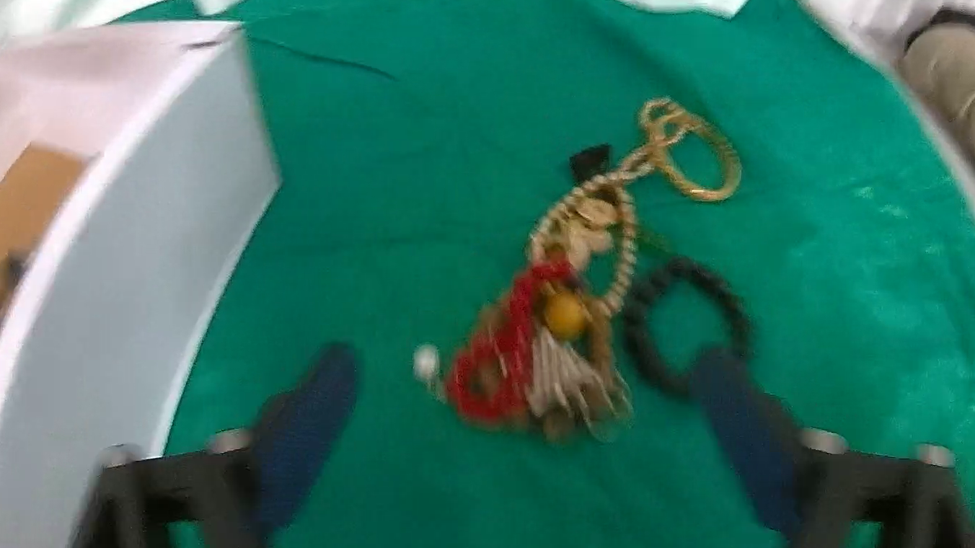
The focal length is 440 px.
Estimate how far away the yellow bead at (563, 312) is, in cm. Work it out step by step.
Physical span ≈ 2.2 cm
Edges: (554, 293), (576, 337)
Span in pixels = √((576 - 554)² + (337 - 293)²) = 49 px
Depth = focal length · physical span / span in pixels = 440 · 2.2 / 49 = 19.8 cm
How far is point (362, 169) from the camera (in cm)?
24.0
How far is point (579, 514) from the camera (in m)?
0.155
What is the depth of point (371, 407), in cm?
16.8
